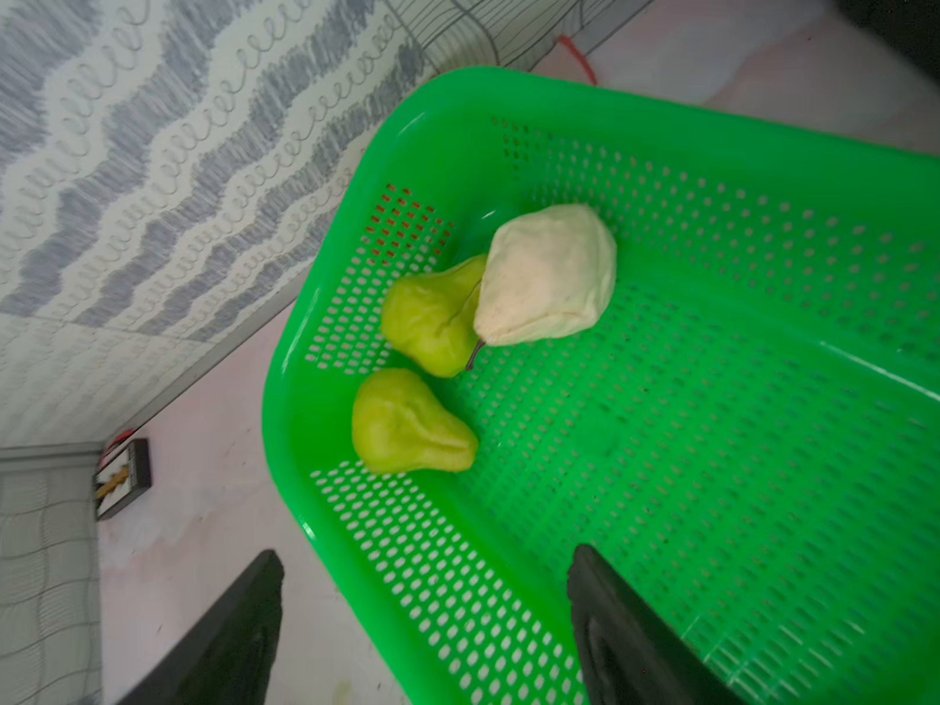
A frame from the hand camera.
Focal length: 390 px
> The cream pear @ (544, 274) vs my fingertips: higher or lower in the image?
higher
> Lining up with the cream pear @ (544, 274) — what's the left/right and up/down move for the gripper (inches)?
2.5 inches to the right / 1.1 inches up
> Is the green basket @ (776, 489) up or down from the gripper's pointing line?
down
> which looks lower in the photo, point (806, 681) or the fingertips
point (806, 681)
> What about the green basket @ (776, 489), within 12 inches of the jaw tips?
yes
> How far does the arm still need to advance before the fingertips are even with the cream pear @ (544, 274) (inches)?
approximately 5.3 inches
